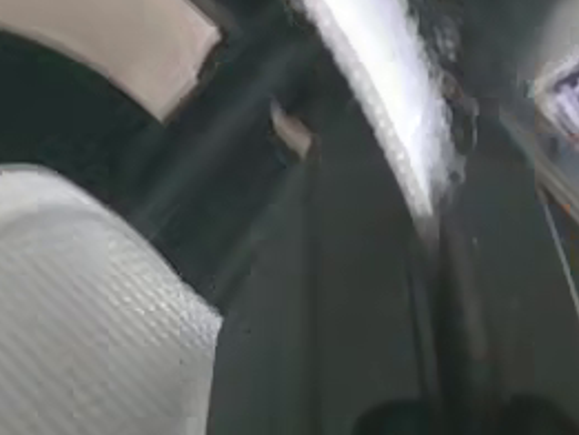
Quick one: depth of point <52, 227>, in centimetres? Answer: It's roughly 8.9 centimetres from the lens.
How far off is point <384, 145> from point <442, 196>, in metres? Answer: Just about 0.007 metres.
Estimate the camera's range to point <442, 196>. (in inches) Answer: About 2.7 inches from the camera.
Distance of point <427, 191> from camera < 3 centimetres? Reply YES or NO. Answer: NO
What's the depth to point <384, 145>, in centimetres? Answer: The depth is 7.1 centimetres.
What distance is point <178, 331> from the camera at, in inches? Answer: Somewhere near 3.7 inches.
